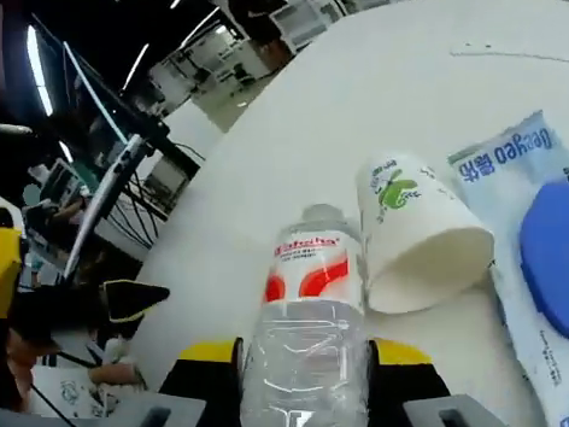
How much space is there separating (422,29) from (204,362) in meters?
0.593

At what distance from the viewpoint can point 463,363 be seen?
95 millimetres

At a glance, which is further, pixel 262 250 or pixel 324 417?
pixel 262 250

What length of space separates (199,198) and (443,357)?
0.400m

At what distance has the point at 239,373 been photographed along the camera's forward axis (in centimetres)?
7.9

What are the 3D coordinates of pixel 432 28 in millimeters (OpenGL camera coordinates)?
(279, 376, -340)

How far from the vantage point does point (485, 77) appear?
0.197m

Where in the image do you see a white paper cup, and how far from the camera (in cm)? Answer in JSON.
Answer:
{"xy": [418, 243], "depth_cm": 8.9}

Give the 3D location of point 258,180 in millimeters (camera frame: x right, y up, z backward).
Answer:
(-34, 43, -327)

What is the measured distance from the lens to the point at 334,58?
467 millimetres

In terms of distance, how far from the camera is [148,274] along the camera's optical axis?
38.6 cm

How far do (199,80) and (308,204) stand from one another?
5562 millimetres

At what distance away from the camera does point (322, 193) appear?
0.794ft

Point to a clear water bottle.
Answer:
(306, 317)

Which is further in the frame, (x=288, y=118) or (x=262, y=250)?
(x=288, y=118)

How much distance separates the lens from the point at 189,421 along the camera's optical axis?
4.8 cm

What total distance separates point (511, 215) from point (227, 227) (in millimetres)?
288

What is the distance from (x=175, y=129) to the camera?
5.799ft

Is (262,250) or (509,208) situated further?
(262,250)
